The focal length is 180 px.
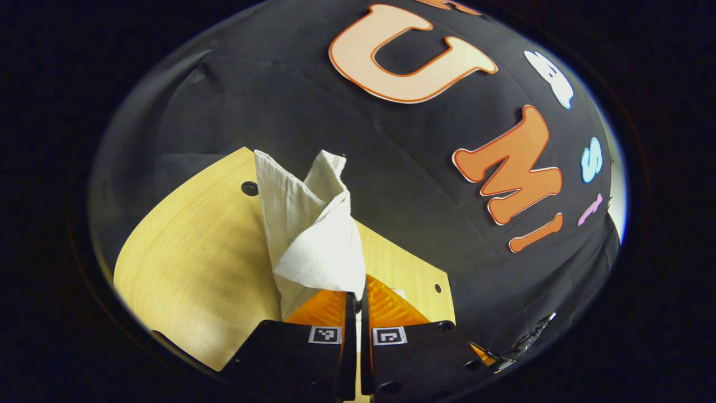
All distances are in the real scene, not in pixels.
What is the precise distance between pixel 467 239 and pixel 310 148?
0.733 metres

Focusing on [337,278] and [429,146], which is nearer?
[337,278]

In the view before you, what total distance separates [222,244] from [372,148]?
1.601 feet

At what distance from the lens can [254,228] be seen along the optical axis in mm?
413

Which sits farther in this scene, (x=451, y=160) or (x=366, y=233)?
(x=366, y=233)

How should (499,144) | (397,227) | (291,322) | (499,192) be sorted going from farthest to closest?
(397,227), (499,192), (499,144), (291,322)

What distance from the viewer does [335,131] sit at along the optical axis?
47.3 cm

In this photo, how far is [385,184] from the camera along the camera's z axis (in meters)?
0.571

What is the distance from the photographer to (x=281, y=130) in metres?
0.486

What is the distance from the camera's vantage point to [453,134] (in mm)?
394

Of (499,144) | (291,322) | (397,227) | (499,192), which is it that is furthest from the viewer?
(397,227)

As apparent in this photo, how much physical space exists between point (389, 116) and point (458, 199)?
36.5 centimetres

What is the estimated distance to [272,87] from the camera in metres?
0.375

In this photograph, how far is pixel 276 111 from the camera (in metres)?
0.437

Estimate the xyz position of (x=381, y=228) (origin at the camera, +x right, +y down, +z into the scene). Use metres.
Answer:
(0.099, 0.110, 0.722)

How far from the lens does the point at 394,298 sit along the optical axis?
0.098 meters

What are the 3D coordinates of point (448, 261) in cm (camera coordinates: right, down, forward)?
(46.2, 32.7, 78.8)

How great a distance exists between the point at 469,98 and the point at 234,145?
777 millimetres

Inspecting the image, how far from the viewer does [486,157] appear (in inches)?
15.66

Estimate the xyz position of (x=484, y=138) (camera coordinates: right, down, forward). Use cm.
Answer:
(34.9, -20.7, 36.9)

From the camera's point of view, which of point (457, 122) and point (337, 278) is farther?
point (457, 122)

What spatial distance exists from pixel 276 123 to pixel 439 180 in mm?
547

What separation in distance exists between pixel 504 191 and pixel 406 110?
428 mm
